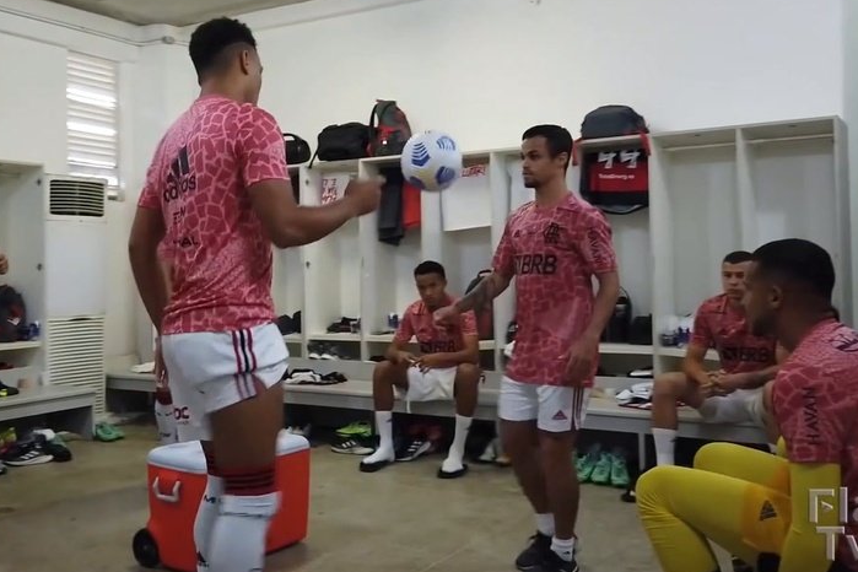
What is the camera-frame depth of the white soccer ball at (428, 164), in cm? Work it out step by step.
Opposite edges: (400, 160), (462, 160)
Actual size across the view ~ 21.5 cm
Size in pixels = 462 - 400 = 62 px
Focal length ~ 890 px
Depth = focal length * actual size / size in pixels = 890 * 21.5 / 62 = 308.6 cm
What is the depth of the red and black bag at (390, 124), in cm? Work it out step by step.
Opposite edges: (390, 100), (390, 156)
Actual size across the view ~ 38.3 cm
Size in pixels = 156 - 100 = 56 px
Depth = focal length * actual size / size in pixels = 890 * 38.3 / 56 = 608.7 cm
